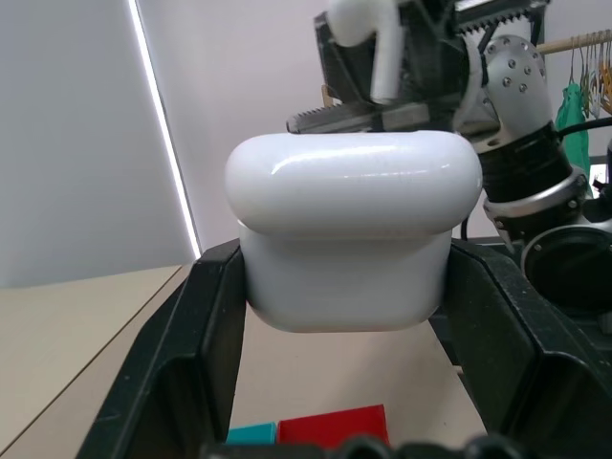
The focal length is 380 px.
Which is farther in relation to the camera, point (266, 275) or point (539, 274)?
point (539, 274)

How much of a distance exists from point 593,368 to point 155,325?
0.070 meters

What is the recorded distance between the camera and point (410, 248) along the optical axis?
84mm

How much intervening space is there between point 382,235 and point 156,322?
0.045 meters

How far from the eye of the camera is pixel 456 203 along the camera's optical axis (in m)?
0.070

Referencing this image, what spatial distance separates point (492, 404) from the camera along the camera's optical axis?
69 mm

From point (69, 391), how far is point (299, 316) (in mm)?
409

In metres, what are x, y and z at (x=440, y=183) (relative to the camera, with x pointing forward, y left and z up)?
(0.069, -0.025, 0.009)

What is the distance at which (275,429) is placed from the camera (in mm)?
250

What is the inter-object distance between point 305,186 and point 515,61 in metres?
0.235

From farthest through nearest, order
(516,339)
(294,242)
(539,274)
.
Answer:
(539,274), (294,242), (516,339)

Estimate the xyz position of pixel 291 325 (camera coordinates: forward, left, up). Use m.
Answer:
(0.092, 0.003, -0.023)

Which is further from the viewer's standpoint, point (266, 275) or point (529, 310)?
point (266, 275)

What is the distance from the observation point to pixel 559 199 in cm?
26.3

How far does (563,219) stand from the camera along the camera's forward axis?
0.883 ft

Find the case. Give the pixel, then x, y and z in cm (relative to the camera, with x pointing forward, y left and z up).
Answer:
[354, 230], at (7.4, -1.0, 0.0)

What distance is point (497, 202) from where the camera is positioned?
28.4 cm

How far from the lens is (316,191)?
0.230 ft
